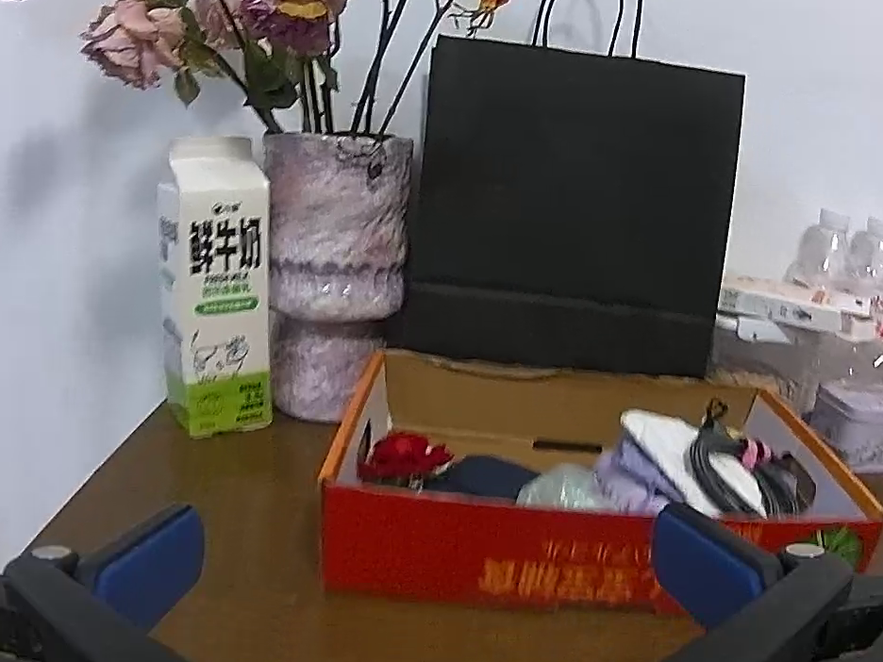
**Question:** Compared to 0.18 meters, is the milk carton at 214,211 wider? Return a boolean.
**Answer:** False

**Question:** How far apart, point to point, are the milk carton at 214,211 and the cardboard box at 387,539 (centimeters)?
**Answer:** 28.2

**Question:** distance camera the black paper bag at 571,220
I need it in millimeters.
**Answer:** 546

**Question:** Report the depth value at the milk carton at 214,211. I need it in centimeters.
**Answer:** 50.3

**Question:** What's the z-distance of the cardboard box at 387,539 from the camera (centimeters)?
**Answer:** 35.9

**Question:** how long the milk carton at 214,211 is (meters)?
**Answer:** 0.235

